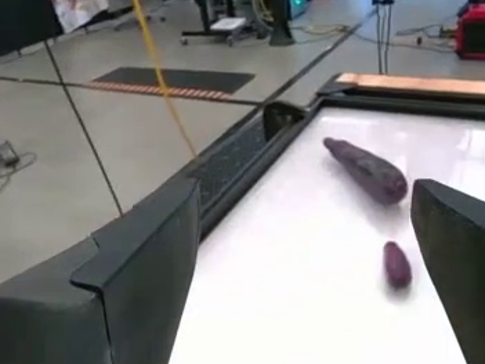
Input: Current distance from fingertips to the dark purple eggplant at (371, 170)? Tell me briefly.
Output: 43.8 centimeters away.
